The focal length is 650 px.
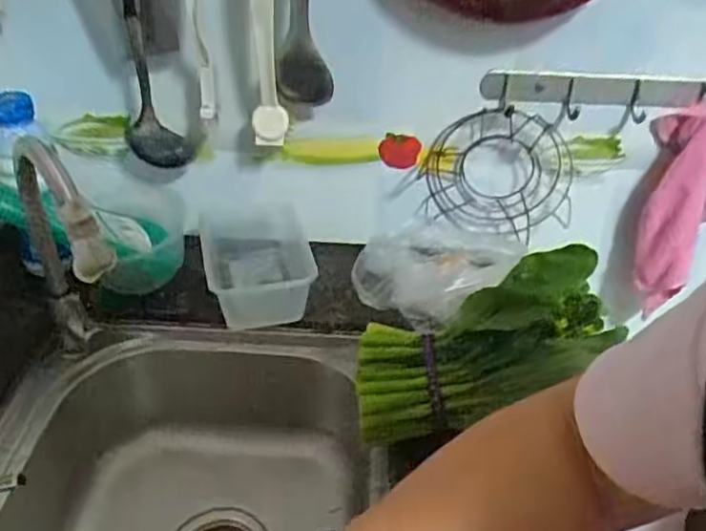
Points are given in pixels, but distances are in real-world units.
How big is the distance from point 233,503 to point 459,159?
0.516 metres

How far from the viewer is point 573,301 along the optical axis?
21.68 inches

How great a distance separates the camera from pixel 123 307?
74.4 cm

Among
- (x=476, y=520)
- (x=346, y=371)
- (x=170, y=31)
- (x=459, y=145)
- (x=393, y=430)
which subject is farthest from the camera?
(x=459, y=145)

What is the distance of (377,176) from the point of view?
0.887 m

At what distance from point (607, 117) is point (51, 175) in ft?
2.097

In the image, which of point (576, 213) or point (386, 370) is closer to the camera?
point (386, 370)

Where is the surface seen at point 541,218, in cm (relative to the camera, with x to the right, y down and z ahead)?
(25.5, -6.4, 88.2)

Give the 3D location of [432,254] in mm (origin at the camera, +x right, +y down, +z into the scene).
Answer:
(102, -14, 837)

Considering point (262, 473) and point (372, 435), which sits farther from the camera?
point (262, 473)

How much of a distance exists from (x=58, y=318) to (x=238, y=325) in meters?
0.190

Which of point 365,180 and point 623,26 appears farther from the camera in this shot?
point 365,180

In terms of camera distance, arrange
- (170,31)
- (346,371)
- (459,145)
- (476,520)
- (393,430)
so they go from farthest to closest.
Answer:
(459,145) → (346,371) → (170,31) → (393,430) → (476,520)

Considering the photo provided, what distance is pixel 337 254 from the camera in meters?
0.859

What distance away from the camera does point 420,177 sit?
2.820 feet

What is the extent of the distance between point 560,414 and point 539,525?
57 millimetres

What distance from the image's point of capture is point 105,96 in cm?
81.4

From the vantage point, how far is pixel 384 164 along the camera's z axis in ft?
2.883

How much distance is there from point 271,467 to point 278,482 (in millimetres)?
19

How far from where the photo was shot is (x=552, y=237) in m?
0.883

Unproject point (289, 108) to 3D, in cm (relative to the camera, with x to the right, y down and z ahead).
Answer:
(-7.6, -18.7, 78.0)

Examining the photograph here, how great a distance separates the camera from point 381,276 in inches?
29.87

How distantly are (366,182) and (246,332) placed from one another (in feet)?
0.896
